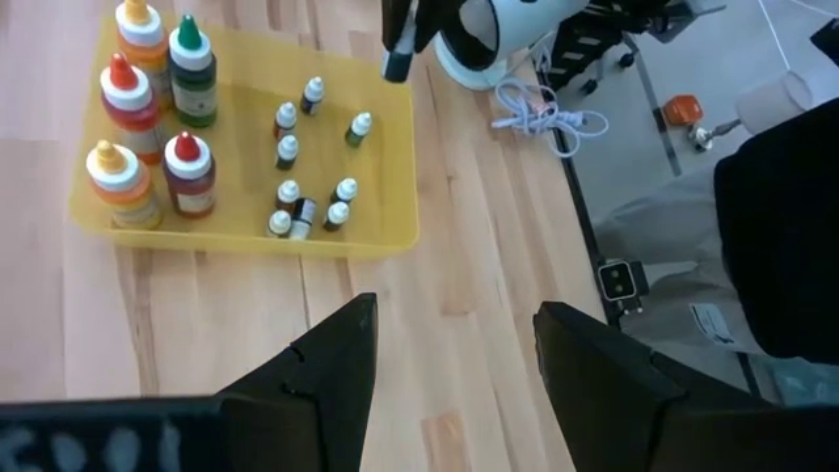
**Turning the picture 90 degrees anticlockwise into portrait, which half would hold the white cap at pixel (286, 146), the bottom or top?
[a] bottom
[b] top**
[a]

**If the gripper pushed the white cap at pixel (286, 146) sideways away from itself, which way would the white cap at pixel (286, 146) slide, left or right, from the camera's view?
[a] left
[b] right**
[a]

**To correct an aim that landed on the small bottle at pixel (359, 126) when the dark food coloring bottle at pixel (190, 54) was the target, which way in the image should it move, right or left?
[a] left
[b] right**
[a]

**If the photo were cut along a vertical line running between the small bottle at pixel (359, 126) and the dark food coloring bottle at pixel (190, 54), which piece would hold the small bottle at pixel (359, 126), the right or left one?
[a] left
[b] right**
[b]

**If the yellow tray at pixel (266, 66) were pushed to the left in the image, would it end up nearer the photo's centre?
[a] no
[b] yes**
[a]

